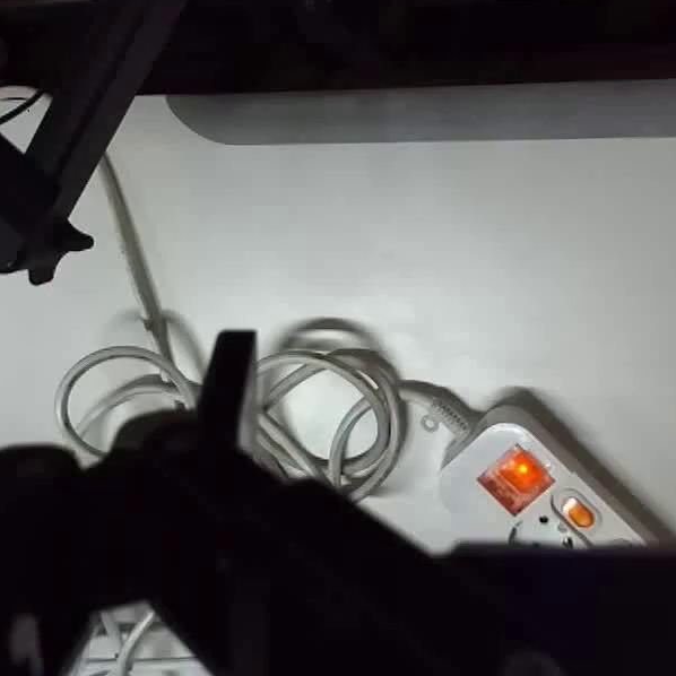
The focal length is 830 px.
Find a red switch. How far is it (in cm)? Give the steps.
Location: (516, 477)
Endpoints: (495, 500), (538, 459)
Apparent span = √((538 - 495)² + (500 - 459)²) = 59 px
Actual span ≈ 3.8 cm
Depth = focal length × actual span / apparent span = 830 × 3.8 / 59 = 53.5 cm
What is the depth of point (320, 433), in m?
0.577
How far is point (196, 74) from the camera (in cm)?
58.4
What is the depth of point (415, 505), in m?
0.568
